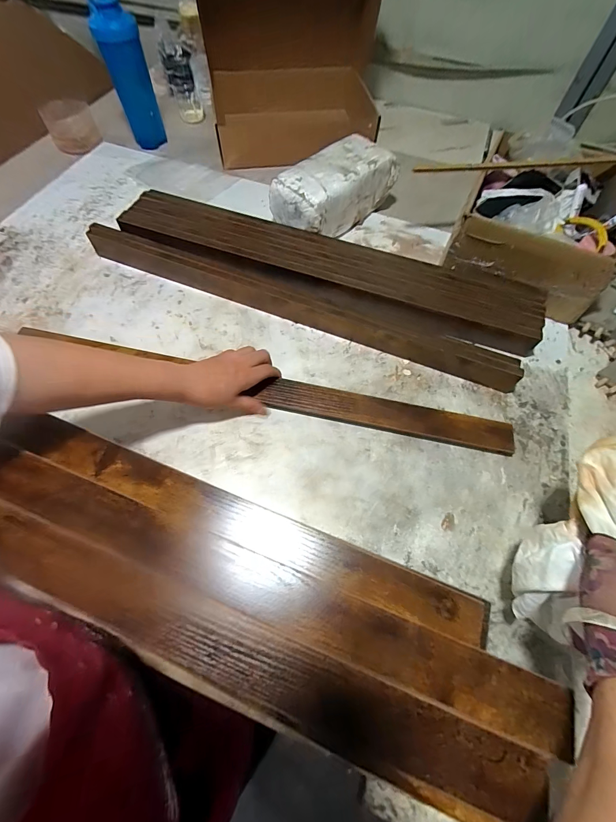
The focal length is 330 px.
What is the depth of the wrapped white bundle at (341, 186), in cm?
63.1
